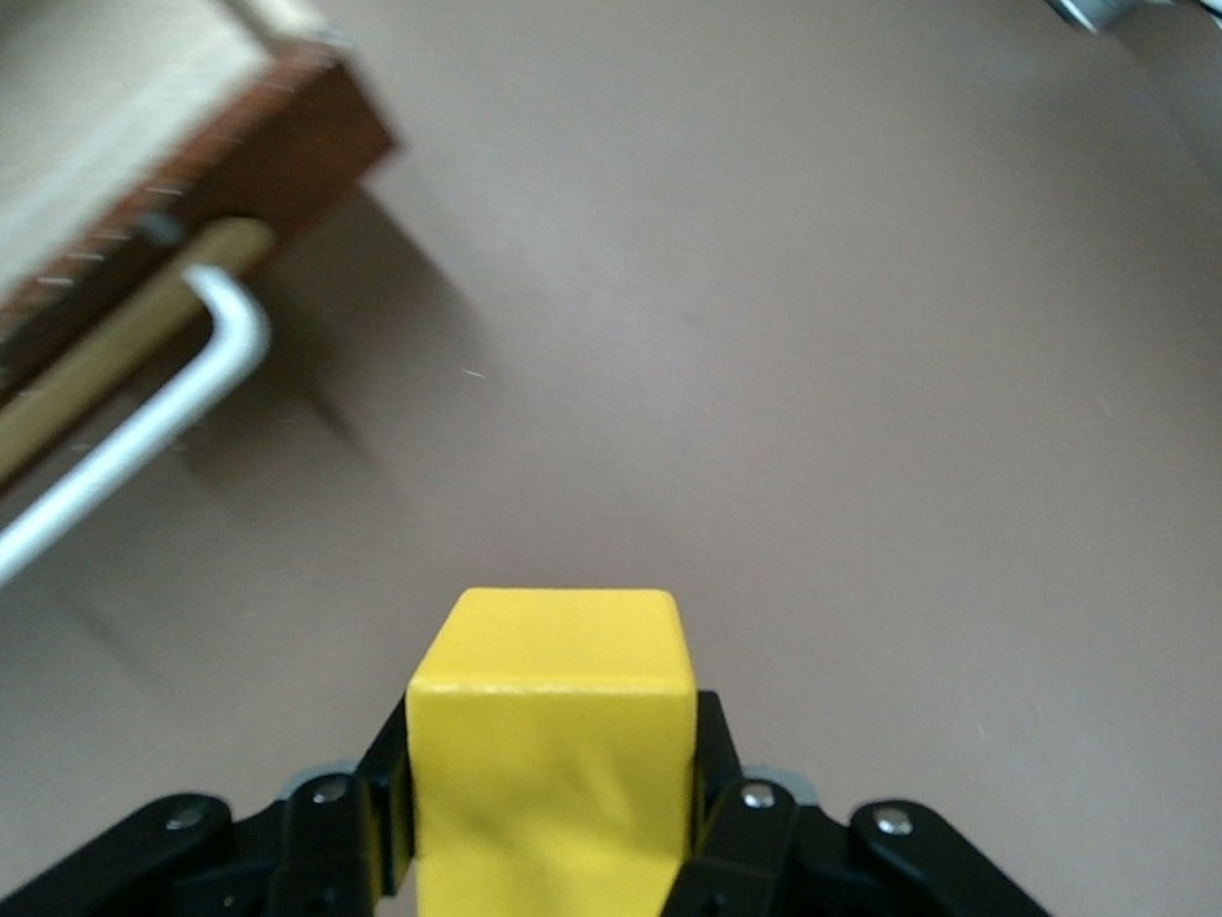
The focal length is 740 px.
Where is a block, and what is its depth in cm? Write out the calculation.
Location: (548, 696)
Opposite edges: (409, 752), (694, 752)
Span in pixels = 694 - 409 = 285 px
Real span ~ 4.9 cm
Depth = focal length * real span / span in pixels = 740 * 4.9 / 285 = 12.7 cm
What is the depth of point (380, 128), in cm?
26.3
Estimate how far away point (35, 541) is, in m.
0.238
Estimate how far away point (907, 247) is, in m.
0.401
